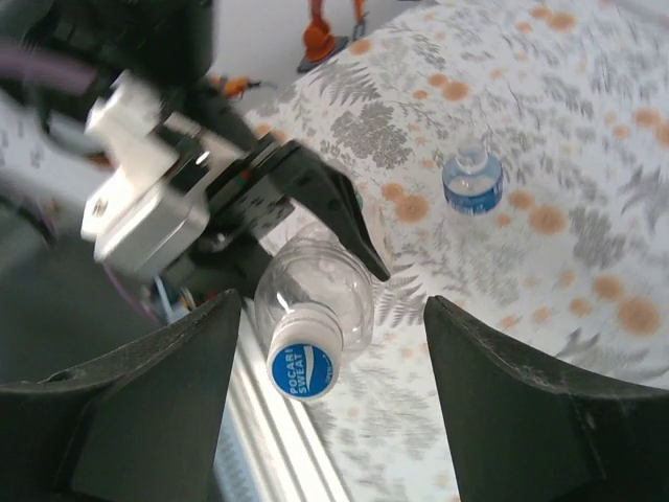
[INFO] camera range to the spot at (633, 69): 0.576 m
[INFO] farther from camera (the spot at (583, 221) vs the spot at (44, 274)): The spot at (44, 274)
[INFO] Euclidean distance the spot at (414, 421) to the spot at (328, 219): 0.321 m
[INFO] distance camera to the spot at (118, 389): 0.067 m
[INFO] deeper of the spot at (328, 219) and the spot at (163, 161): The spot at (328, 219)
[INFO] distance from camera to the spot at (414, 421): 0.462 m
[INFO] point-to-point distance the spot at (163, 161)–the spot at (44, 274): 0.747 m
